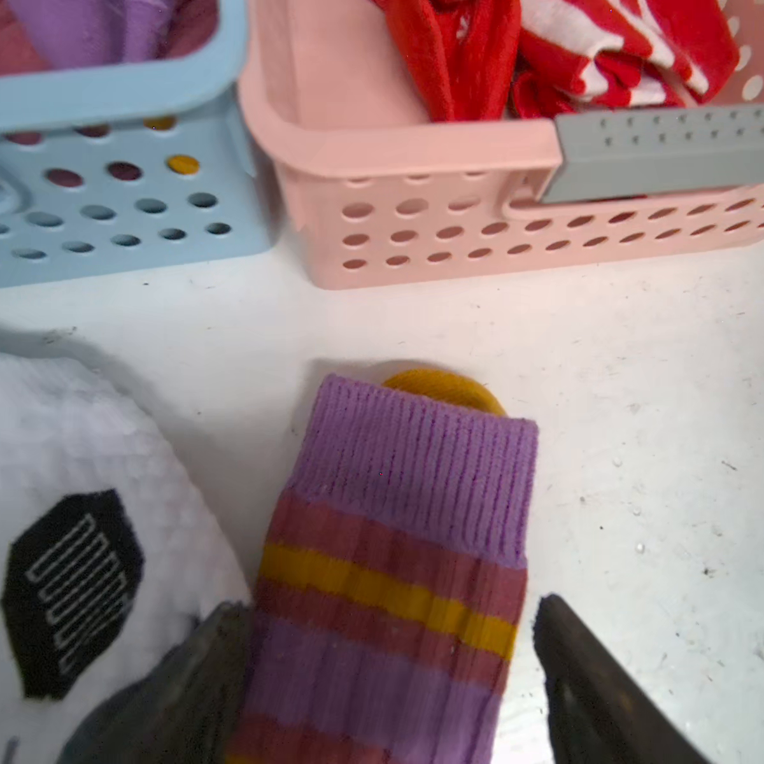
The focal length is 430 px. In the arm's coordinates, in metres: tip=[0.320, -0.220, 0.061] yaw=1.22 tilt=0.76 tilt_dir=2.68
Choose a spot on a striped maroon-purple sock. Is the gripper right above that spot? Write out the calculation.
Striped maroon-purple sock: pixel (391, 530)
Spot straight below the gripper: (372, 586)
Gap right in the image ≈ 0.006 m
Gap up in the image ≈ 0.015 m
Image right, in the arm's axes = (cos(yaw), sin(yaw)) = (cos(1.22), sin(1.22)) = (0.344, 0.939)
Image up, in the arm's axes = (-sin(yaw), cos(yaw)) = (-0.939, 0.344)
Move = gap right × image right + gap up × image up = 0.006 × (0.344, 0.939) + 0.015 × (-0.939, 0.344) = (-0.012, 0.011) m
New position = tip + move = (0.320, -0.220) + (-0.012, 0.011) = (0.308, -0.209) m
Length of the move = √((-0.012)² + 0.011²) = 0.016 m
Lined up (within 0.02 m)? 0.016 < 0.02, so yes
